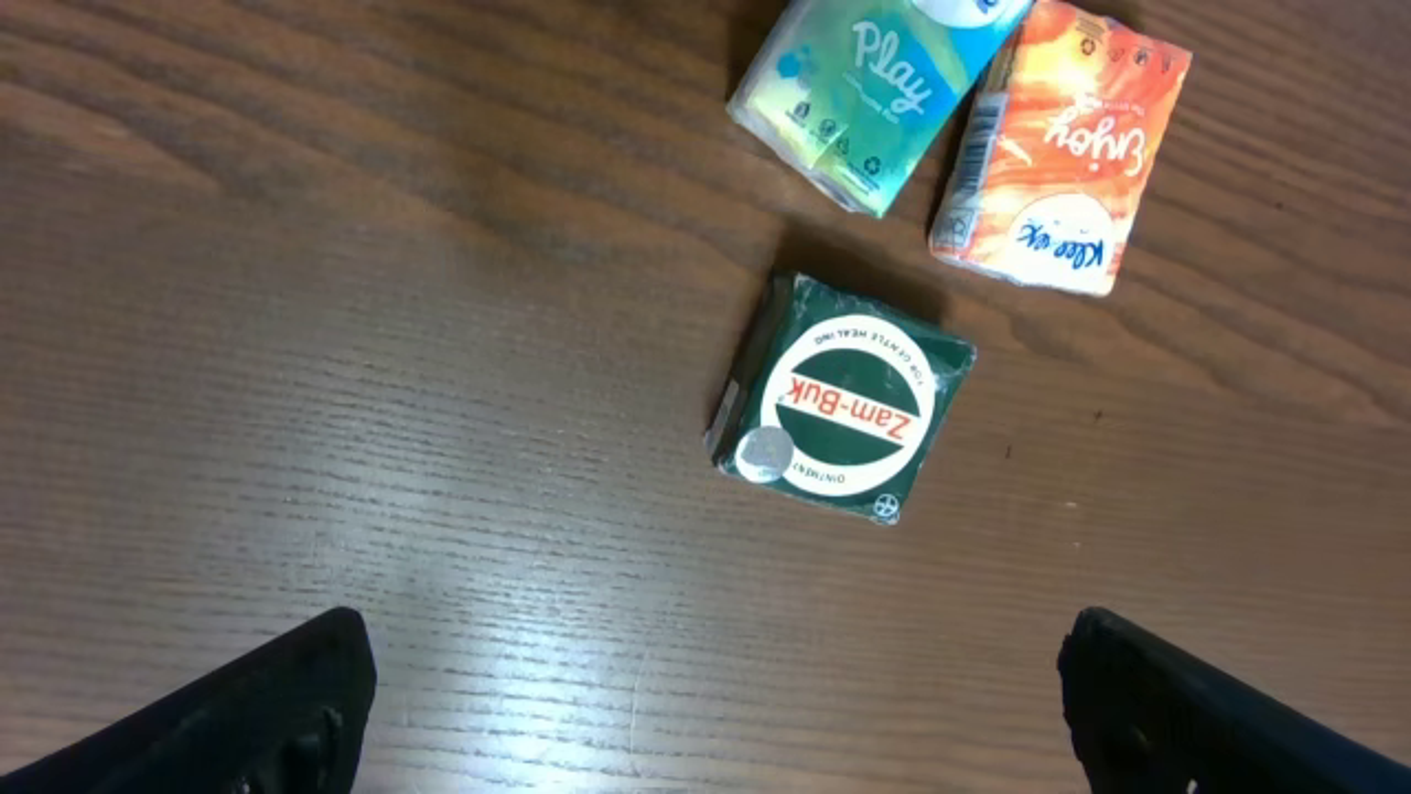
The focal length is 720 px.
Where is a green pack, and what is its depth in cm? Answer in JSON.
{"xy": [849, 371], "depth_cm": 20.6}
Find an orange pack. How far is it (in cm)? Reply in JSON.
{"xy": [1074, 100], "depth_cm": 20.0}
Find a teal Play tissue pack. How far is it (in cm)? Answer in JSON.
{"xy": [869, 65], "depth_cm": 18.1}
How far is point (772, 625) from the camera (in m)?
0.252
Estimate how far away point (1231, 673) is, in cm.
31.2
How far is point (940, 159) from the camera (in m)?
0.226
